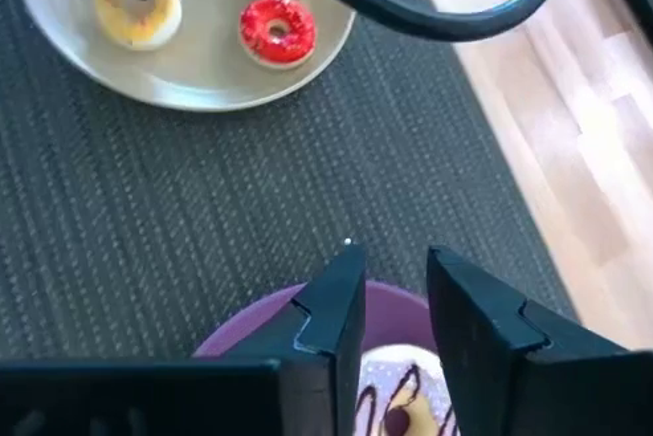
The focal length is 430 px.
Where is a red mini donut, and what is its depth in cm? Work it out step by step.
Location: (276, 20)
Opposite edges: (240, 32), (315, 32)
Size in pixels = 315 - 240 = 75 px
Real size ≈ 4.8 cm
Depth = focal length · real size / size in pixels = 430 · 4.8 / 75 = 27.5 cm
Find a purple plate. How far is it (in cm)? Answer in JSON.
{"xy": [396, 309], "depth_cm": 25.2}
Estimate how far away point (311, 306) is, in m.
0.072
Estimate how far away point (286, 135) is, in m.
0.283
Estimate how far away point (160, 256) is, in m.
0.245
